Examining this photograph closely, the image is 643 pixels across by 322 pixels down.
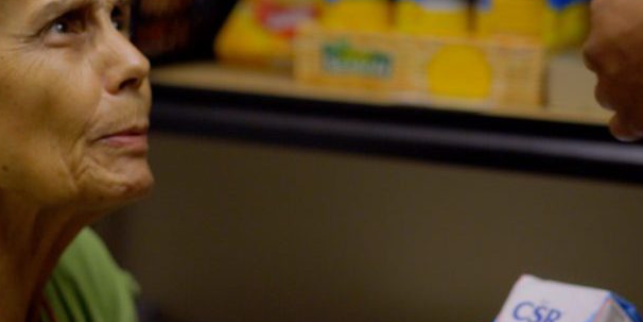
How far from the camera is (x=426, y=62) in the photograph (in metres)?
1.71

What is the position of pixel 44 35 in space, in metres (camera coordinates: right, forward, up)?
(-0.25, 1.24, 0.11)

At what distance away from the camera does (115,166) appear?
124 centimetres

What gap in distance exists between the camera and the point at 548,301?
1.15 meters

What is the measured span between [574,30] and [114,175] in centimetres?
73

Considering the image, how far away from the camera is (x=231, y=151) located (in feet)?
7.79

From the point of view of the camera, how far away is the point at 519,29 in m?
1.66

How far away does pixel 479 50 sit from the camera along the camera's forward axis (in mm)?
1664

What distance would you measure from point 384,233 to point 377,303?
12 centimetres

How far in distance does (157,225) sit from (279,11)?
0.67 m

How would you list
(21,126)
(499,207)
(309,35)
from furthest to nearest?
(499,207) > (309,35) > (21,126)

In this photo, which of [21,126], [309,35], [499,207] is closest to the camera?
[21,126]

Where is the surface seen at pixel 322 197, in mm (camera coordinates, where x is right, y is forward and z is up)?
(1, 2308, -61)

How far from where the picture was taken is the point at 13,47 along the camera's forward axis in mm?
1228

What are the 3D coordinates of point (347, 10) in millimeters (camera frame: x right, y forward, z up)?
(34, 1771, 195)

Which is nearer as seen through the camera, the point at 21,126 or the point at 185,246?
the point at 21,126

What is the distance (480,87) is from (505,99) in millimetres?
37

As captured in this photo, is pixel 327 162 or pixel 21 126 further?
pixel 327 162

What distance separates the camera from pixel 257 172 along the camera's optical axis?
2360mm

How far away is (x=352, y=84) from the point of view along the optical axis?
5.78ft

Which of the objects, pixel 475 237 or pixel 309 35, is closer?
pixel 309 35

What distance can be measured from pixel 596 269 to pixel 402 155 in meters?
0.50

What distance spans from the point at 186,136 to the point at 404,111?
32cm
